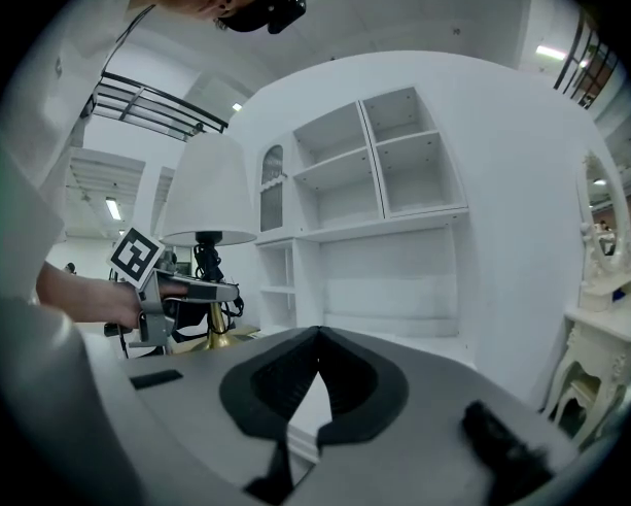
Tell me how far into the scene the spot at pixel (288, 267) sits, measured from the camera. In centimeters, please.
about 103.9 centimeters

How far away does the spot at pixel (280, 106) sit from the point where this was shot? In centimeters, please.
about 123.8 centimeters

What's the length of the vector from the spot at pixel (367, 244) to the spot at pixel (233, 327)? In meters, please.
about 1.325 meters

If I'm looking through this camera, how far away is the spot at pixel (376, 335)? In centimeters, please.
about 68.9 centimeters

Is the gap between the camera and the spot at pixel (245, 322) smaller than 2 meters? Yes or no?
yes

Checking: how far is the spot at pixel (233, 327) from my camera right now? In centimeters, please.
about 124.4 centimeters

